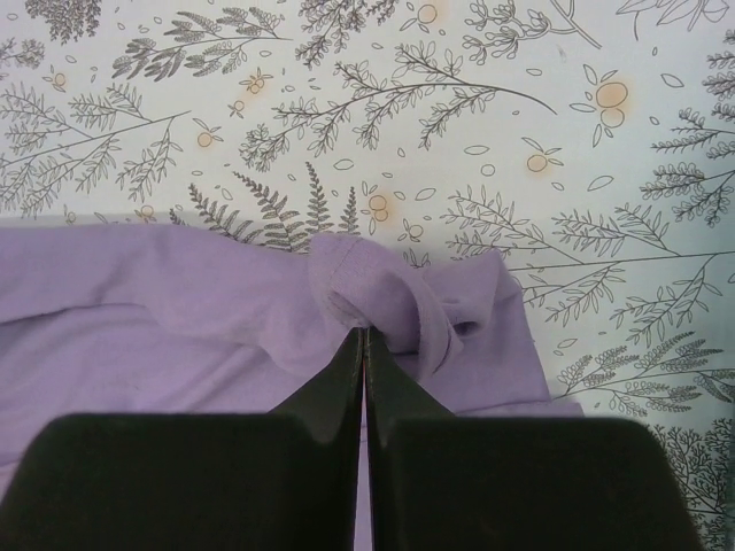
Checking: how far is point (x=590, y=160) from my camera right now? (in centimetres) Tell me briefly.

Close to 20.4 centimetres.

Point (x=590, y=160) and point (x=538, y=163): distance? (in centimetres) Tell me briefly.

roughly 2.3 centimetres

How much farther away does point (x=90, y=295) sit than point (x=538, y=163)? (in centimetres) Tell me briefly.

It's 4.1 centimetres deeper.

